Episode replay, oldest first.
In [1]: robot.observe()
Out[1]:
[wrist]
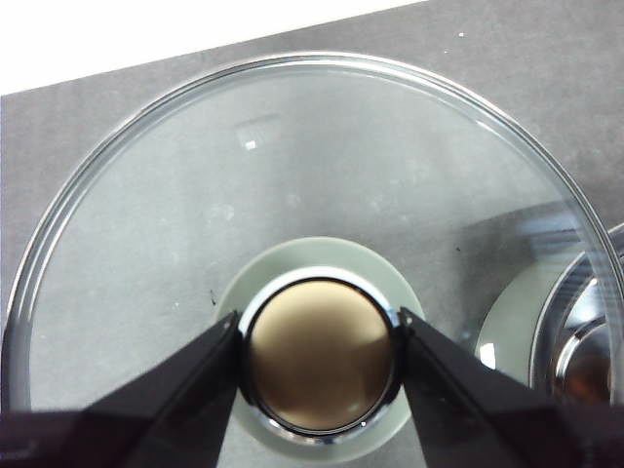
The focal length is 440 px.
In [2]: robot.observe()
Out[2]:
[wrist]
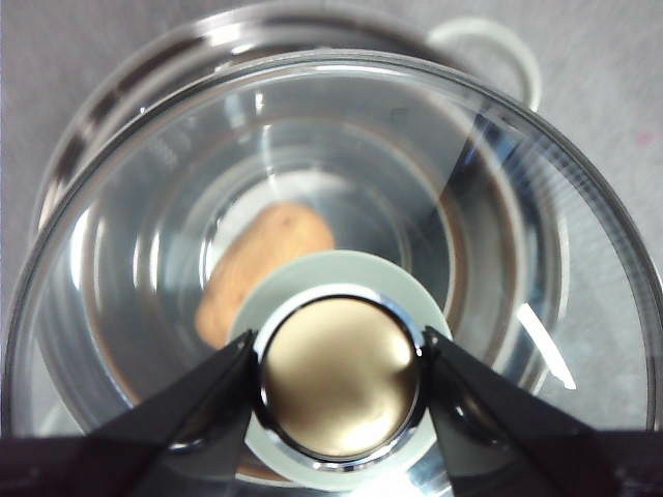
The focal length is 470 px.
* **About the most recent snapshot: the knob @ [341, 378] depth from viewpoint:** 0.11 m.
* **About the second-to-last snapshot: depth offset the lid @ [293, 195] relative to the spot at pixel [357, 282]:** 0.34 m.
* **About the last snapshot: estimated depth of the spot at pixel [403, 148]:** 0.26 m.
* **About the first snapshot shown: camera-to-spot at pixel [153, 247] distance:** 0.45 m.
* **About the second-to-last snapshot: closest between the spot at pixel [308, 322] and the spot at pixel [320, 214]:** The spot at pixel [308, 322].
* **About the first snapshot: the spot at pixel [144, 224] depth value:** 0.46 m.
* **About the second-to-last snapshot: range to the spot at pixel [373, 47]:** 0.51 m.
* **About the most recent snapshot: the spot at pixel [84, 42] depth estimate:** 0.36 m.
